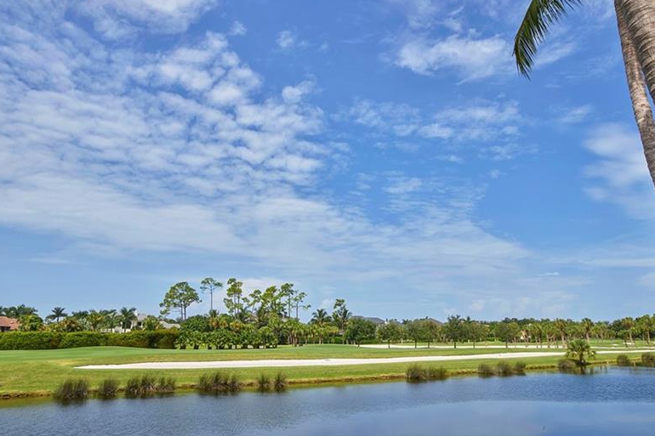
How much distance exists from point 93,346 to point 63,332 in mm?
4081

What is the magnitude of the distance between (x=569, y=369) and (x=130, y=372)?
3637cm

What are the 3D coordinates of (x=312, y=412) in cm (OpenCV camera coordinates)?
(-67, 911, 2190)

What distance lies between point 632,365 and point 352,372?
30.1 m

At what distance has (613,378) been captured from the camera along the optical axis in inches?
1379

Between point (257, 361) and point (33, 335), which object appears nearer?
point (257, 361)

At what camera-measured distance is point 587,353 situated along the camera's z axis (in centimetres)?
4714

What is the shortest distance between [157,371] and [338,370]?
12822 millimetres

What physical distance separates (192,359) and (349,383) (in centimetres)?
1730

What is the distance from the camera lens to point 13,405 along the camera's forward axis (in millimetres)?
23614

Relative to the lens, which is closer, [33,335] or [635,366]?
[635,366]

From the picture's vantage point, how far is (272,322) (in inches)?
3051

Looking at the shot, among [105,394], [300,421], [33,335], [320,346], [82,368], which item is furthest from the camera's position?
[320,346]

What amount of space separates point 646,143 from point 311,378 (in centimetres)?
2906

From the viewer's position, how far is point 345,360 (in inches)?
1759

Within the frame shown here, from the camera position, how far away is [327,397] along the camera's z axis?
86.0ft

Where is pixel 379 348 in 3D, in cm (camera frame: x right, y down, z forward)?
(776, 1934, 6871)

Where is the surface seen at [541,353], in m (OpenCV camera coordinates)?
(28.85, 18.28, 61.86)

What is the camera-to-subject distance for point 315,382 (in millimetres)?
31896

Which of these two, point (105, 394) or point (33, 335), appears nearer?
point (105, 394)

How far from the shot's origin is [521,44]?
906cm

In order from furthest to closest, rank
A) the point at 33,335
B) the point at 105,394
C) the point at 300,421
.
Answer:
the point at 33,335 > the point at 105,394 > the point at 300,421

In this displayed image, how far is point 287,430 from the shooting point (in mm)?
18413
